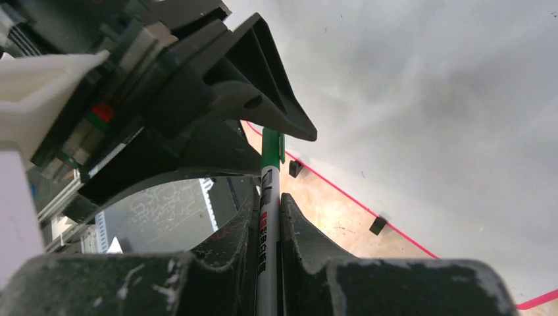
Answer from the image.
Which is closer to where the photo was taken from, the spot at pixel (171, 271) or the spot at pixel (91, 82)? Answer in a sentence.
Of the spot at pixel (171, 271) and the spot at pixel (91, 82), the shallower in depth is the spot at pixel (171, 271).
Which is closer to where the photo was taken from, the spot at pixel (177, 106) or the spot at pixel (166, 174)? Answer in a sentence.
Of the spot at pixel (177, 106) and the spot at pixel (166, 174), the shallower in depth is the spot at pixel (177, 106).
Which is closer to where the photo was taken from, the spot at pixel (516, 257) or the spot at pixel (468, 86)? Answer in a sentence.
Of the spot at pixel (516, 257) and the spot at pixel (468, 86), the shallower in depth is the spot at pixel (468, 86).
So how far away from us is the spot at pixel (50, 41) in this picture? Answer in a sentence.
Judging by eye, the spot at pixel (50, 41) is 3.9 inches from the camera.
